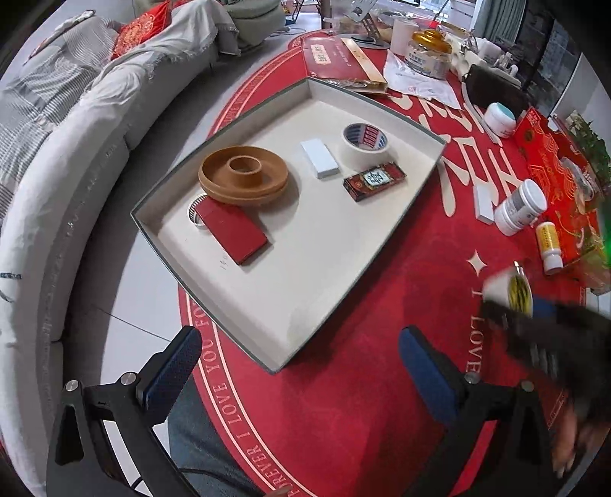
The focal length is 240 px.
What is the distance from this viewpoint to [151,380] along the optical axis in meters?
0.063

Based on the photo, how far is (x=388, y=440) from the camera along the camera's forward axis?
0.141m

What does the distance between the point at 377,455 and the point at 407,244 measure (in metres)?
0.189

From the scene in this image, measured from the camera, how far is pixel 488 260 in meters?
0.187

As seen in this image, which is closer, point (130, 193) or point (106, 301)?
point (106, 301)

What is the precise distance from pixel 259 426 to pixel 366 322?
0.122m

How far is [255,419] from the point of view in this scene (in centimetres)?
15.5

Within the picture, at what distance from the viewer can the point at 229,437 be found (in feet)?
0.488

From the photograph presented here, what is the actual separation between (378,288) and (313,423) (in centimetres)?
12.2

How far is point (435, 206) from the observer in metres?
0.210

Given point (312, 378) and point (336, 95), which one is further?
point (336, 95)

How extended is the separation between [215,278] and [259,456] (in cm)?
16.0

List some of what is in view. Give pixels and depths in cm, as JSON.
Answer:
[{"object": "shallow white cardboard tray", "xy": [344, 275], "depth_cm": 18.7}]

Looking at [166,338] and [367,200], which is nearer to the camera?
[367,200]

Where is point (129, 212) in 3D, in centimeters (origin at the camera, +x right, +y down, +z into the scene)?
(-68.1, -19.5, 74.5)

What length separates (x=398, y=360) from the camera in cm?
16.4

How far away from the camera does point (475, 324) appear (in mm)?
167

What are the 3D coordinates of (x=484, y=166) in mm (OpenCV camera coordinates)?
(254, -131, 230)
